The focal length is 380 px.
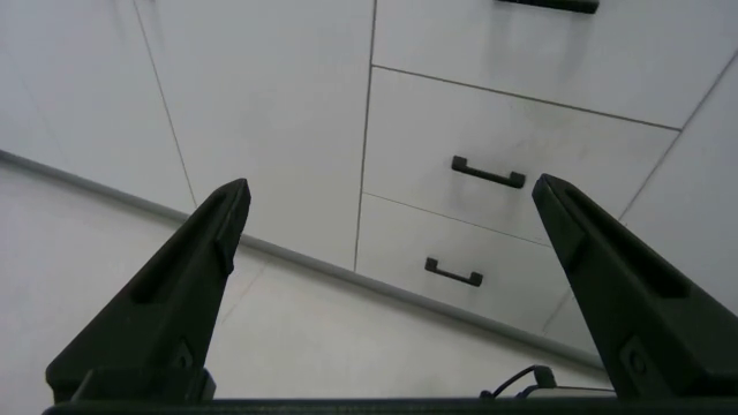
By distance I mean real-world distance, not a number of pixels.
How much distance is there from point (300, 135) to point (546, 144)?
366 millimetres

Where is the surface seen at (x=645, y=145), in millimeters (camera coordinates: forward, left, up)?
(443, -324, 82)

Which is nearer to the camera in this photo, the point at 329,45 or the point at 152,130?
the point at 329,45

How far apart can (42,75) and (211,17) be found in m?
0.505

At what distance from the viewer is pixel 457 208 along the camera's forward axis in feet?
1.935

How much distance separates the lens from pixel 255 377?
712mm

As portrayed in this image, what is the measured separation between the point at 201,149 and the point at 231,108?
135mm

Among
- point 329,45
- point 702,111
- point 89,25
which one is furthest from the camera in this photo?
point 89,25

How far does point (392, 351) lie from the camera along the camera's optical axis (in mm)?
759

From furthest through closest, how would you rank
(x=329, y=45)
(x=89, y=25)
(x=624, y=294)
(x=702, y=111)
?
(x=89, y=25) > (x=329, y=45) > (x=702, y=111) > (x=624, y=294)

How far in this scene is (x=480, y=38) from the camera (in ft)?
1.434

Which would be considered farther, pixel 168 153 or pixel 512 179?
pixel 168 153

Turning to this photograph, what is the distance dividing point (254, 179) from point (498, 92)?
0.464 meters

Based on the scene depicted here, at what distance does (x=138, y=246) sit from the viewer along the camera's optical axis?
0.914 m

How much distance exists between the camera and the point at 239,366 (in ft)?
2.382

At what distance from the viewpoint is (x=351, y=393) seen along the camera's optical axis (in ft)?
2.306

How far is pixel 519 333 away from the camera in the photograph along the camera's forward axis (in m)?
0.758

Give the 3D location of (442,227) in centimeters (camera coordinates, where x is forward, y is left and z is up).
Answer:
(62.3, -12.0, -2.1)

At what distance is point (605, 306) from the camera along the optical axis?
0.094 meters

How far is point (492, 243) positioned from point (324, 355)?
0.394 meters

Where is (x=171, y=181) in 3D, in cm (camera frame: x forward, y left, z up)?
(82.7, 43.4, 7.4)

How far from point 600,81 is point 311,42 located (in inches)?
14.16

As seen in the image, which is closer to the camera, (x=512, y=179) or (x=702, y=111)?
(x=702, y=111)
